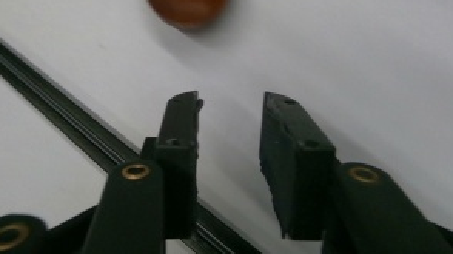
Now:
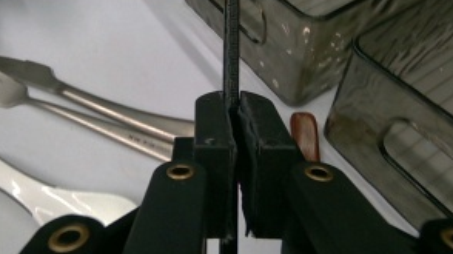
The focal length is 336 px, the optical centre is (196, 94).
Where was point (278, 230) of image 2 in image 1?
on the gripper
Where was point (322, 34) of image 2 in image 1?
out of view
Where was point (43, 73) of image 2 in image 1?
out of view
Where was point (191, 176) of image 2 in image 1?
on the gripper
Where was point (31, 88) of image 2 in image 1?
out of view
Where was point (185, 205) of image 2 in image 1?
on the gripper
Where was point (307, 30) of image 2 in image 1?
out of view
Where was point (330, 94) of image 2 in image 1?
out of view
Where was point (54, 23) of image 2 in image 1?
out of view
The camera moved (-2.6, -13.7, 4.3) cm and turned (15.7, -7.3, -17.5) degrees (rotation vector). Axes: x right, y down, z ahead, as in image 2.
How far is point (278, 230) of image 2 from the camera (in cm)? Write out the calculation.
Match in image 1: it moves with the camera, so can't triangulate
Depth ≈ 7.5 cm
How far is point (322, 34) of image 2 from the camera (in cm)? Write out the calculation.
Match in image 1: out of view, so can't triangulate
Depth ≈ 17.1 cm
